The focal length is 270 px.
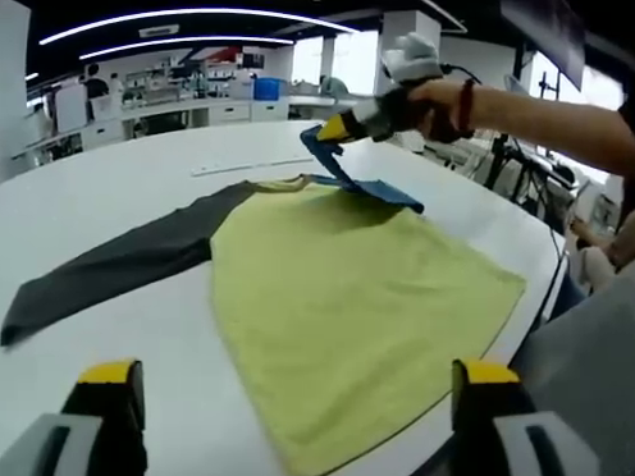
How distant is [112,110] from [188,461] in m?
2.577

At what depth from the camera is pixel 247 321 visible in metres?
0.217

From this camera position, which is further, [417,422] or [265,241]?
[265,241]

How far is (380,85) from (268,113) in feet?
8.856

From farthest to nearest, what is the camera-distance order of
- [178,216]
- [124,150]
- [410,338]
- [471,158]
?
[471,158]
[124,150]
[178,216]
[410,338]

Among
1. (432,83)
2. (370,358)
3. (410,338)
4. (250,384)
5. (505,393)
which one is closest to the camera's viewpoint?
(505,393)

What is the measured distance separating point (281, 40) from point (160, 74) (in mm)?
3052

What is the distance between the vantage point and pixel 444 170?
0.766 metres

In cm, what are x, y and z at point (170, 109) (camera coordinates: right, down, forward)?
(-128.9, -119.0, 198.9)

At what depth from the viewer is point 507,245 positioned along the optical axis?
1.333 ft

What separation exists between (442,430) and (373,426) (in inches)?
2.18

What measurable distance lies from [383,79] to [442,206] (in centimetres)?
445.0

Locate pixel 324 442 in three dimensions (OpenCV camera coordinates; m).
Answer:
(0.007, 0.129, 0.137)

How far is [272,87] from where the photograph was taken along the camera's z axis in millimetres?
2428

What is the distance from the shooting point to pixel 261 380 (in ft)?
0.564

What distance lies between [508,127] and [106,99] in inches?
102.75

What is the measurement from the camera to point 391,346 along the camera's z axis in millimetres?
211

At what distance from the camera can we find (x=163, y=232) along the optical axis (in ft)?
1.033

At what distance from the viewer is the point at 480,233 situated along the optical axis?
42.5cm

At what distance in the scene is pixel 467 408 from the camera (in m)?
0.070

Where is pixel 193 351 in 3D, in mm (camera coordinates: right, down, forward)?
(-96, 89, 184)

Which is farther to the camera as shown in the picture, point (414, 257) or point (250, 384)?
point (414, 257)

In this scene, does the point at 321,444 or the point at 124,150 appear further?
the point at 124,150
